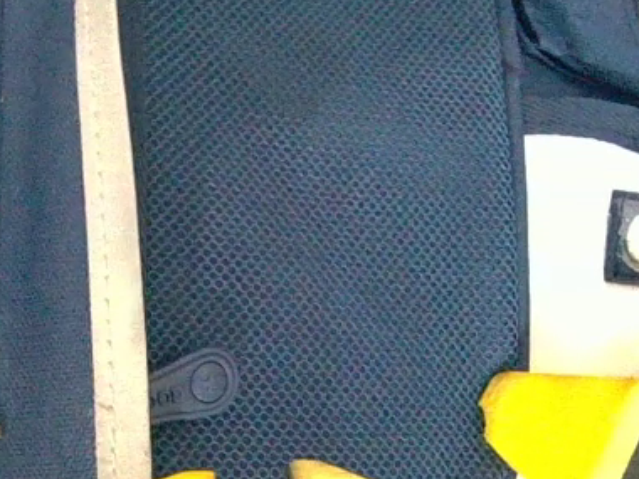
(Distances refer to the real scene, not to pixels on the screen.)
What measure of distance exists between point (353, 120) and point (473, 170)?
0.118 feet

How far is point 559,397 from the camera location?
149 millimetres

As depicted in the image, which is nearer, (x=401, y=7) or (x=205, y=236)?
(x=205, y=236)

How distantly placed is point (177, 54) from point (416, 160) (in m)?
0.06

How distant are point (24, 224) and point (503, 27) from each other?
141 mm

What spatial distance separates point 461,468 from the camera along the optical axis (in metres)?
0.16

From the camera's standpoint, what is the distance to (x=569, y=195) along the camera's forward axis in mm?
193

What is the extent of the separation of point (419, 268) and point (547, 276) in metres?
0.04

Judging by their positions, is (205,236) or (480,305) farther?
(480,305)

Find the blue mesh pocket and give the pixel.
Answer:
(322,185)

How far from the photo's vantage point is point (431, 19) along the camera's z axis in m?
0.18

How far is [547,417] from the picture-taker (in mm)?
149

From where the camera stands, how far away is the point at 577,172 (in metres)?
0.20

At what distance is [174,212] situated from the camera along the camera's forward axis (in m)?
0.14

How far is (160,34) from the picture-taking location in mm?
147

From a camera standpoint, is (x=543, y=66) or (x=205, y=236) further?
(x=543, y=66)

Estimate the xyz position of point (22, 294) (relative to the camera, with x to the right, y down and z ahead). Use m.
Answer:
(-0.056, 0.010, 0.119)

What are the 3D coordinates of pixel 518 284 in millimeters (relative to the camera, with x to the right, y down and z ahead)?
(50, 12, 174)
